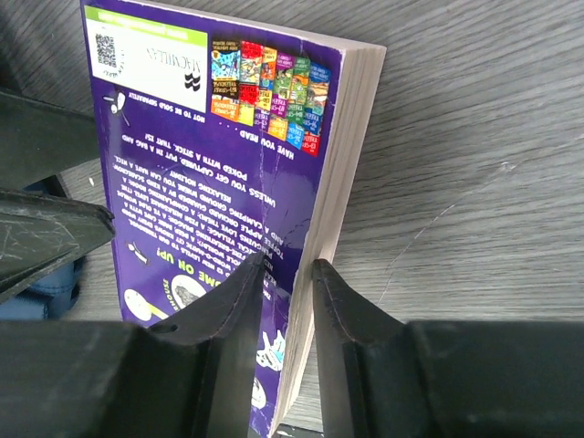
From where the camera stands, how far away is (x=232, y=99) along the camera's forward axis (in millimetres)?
123

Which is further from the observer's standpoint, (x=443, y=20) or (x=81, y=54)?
(x=81, y=54)

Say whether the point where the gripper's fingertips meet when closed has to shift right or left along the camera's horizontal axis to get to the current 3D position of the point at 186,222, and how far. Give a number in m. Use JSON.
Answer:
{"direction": "left", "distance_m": 0.047}

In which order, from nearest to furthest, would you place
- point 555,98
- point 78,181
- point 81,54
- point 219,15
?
point 555,98 → point 219,15 → point 81,54 → point 78,181

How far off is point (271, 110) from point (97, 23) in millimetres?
92

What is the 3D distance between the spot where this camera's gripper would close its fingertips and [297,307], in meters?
0.019

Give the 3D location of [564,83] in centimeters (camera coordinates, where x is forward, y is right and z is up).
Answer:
(10.1, 7.7, 3.8)

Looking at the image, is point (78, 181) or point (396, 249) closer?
point (396, 249)

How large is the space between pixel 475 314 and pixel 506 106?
0.264 feet

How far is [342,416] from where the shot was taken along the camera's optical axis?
0.070 meters

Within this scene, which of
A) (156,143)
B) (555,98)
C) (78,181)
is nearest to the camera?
(555,98)

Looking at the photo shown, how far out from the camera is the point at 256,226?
140mm

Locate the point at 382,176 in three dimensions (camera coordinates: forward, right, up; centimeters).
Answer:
(13.7, 3.4, 1.6)

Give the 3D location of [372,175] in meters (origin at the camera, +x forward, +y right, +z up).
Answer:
(0.139, 0.031, 0.017)

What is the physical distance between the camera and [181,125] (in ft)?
0.468

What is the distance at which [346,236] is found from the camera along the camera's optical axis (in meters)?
0.156

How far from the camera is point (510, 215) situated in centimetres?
12.1

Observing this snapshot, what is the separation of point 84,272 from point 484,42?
30.2 cm

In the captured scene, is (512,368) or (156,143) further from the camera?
(156,143)

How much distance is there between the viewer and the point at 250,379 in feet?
0.356

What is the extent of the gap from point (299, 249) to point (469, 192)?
2.48 inches

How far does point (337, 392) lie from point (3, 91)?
196 mm

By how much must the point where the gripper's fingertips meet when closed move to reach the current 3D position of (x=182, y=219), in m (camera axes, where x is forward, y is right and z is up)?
(0.016, -0.049, 0.018)

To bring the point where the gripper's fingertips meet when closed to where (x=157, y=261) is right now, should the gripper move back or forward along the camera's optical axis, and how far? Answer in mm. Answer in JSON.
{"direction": "forward", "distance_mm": 42}

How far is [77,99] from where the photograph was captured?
20.3cm

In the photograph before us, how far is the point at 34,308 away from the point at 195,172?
0.196 m

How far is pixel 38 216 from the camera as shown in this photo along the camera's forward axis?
4.47 inches
